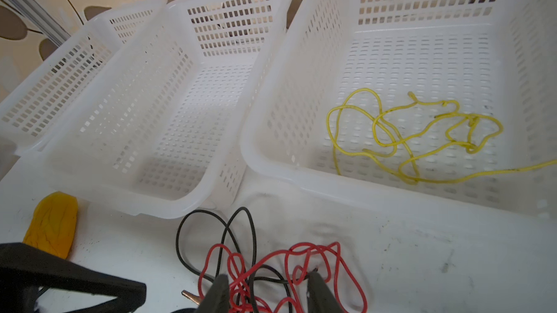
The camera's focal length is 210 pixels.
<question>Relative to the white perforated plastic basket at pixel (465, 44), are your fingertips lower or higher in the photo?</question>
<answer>lower</answer>
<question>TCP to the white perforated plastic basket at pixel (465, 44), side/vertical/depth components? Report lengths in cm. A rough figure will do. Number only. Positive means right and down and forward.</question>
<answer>27, -10, 25</answer>
